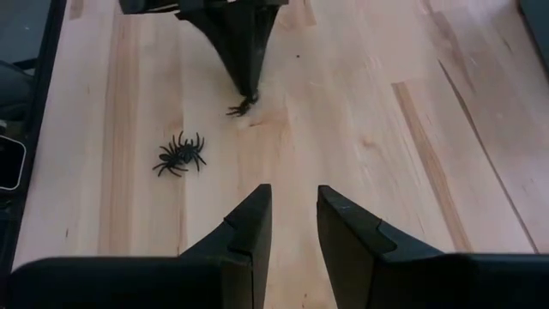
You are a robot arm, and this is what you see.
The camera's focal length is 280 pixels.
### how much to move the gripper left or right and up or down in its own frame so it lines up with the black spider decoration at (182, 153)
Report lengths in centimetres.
The gripper should go 8.4 cm to the left and 2.3 cm down.

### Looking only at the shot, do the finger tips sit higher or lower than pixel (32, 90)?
The finger tips are lower in the shot.

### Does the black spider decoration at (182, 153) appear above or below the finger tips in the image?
In the image, the black spider decoration at (182, 153) is above the finger tips.

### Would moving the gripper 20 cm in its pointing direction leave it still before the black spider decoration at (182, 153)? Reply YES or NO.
NO

